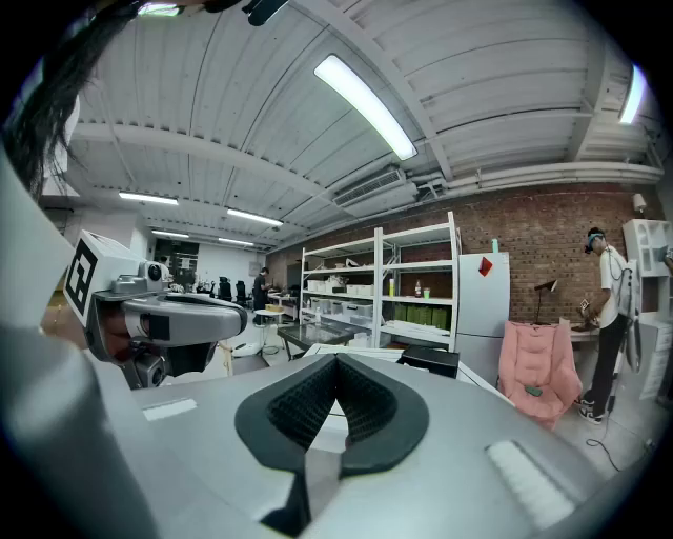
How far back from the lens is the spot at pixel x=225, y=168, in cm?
204.8
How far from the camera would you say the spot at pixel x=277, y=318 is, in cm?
466.6
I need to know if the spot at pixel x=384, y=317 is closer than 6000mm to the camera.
yes
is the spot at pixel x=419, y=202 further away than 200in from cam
no
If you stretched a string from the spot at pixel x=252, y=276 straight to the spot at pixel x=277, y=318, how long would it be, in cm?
235.8
